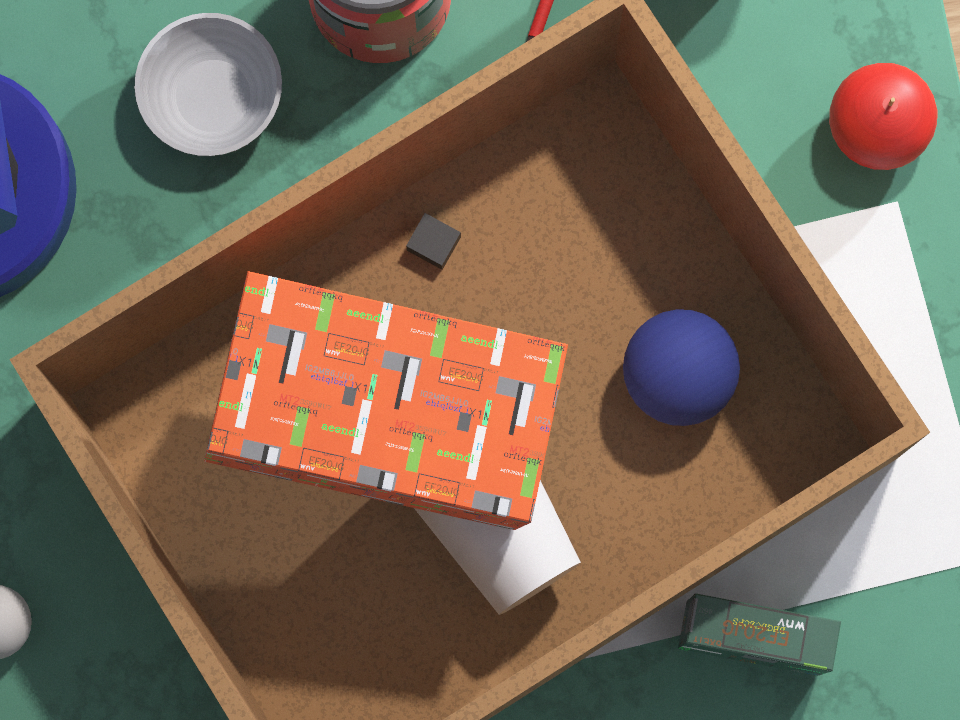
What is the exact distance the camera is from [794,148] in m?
1.580

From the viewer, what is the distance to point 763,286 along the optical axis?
1.563 meters

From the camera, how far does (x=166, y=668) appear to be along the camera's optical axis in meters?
1.534

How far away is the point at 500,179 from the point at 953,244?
0.271 meters

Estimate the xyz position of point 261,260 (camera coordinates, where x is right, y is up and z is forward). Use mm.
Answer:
(-126, 57, 1525)

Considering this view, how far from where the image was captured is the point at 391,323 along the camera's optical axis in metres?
1.412

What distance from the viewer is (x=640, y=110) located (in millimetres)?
1580

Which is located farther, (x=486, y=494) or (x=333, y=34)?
(x=333, y=34)

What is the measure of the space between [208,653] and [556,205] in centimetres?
34.9

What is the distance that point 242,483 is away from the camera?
1.547 m

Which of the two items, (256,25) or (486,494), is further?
(256,25)

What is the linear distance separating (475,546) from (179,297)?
0.217 m

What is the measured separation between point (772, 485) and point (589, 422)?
113mm

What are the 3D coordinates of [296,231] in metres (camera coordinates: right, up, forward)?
(-0.104, 0.073, 1.510)

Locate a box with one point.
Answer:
[759, 635]

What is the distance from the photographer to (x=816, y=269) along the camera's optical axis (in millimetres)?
1446

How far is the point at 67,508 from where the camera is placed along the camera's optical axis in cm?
154.9
